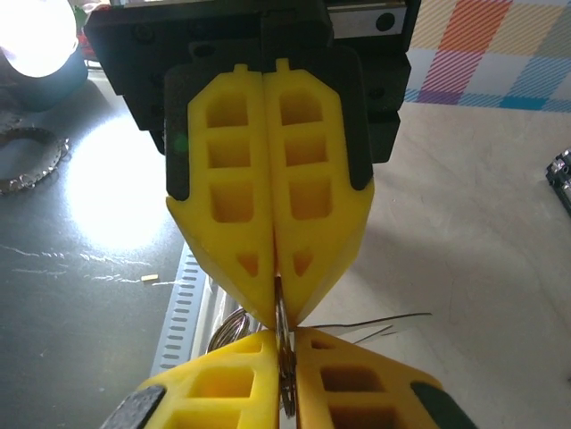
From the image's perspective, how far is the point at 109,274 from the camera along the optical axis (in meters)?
0.46

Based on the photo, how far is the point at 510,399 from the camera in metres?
0.39

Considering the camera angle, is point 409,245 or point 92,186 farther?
point 92,186

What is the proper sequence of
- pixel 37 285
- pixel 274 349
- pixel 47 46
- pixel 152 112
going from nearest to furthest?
pixel 274 349 < pixel 152 112 < pixel 37 285 < pixel 47 46

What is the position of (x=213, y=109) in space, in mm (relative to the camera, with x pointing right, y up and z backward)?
(-18, 28, -92)

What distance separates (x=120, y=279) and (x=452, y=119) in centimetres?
62.1

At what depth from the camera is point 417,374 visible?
0.218 ft

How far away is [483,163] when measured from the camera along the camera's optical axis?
1.934 ft

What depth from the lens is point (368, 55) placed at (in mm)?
123

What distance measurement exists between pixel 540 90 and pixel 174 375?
88.3 centimetres

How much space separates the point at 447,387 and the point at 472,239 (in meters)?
0.21

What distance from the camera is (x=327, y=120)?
88mm

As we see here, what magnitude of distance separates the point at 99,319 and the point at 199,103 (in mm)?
422

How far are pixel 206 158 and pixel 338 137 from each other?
0.03 meters

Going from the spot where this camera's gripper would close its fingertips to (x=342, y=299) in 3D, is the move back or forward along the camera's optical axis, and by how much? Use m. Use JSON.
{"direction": "forward", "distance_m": 0.358}

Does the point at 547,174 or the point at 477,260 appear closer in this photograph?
the point at 477,260

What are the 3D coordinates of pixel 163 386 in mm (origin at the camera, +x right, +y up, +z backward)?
(-22, -31, -64)

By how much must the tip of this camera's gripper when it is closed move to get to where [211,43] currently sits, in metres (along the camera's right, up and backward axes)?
(-0.022, 0.085, -0.008)

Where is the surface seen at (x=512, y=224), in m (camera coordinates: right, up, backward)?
(0.347, -0.013, -0.521)

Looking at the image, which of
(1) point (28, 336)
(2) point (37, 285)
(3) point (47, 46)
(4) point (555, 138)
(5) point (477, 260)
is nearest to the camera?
(1) point (28, 336)

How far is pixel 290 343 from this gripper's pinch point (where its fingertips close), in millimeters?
11

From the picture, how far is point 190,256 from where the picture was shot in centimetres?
47.9

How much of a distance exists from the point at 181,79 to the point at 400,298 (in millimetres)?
428

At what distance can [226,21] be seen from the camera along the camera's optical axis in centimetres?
10.3

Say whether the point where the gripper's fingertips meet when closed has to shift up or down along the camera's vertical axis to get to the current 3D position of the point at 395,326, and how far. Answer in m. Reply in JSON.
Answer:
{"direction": "down", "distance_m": 0.102}

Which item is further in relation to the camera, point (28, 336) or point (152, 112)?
point (28, 336)

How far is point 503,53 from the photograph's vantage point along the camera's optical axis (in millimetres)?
641
